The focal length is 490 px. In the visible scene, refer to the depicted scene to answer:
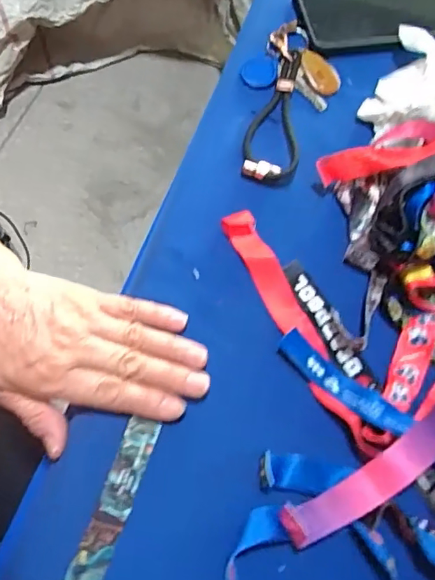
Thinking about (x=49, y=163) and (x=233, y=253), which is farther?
(x=49, y=163)

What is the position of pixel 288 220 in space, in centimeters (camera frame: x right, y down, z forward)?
(5.0, -5.5, 39.6)

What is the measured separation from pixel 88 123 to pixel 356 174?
1038mm

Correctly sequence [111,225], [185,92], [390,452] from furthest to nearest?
[185,92] > [111,225] > [390,452]

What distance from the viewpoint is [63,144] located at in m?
1.207

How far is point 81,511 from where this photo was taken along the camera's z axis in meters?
0.356

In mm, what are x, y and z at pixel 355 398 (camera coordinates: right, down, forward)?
(85, 70, 347)

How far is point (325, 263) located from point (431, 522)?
0.179 metres

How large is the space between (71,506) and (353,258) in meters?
0.279

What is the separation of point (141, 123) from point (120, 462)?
113.2 cm

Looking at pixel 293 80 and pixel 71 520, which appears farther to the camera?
pixel 293 80

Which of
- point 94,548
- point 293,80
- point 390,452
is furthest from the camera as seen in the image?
point 293,80

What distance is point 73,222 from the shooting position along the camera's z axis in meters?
1.082

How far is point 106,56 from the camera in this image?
4.465 feet

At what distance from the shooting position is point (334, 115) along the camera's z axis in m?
0.435

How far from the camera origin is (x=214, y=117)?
0.422 metres

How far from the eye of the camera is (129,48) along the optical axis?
132.7 cm

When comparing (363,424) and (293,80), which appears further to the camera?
(293,80)

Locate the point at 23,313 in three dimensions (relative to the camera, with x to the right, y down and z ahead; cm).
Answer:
(-12.8, 1.5, 30.0)

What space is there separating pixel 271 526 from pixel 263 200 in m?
0.229

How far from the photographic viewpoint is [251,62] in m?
0.436

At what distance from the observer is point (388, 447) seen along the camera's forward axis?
1.062 ft

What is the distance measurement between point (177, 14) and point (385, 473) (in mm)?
1245
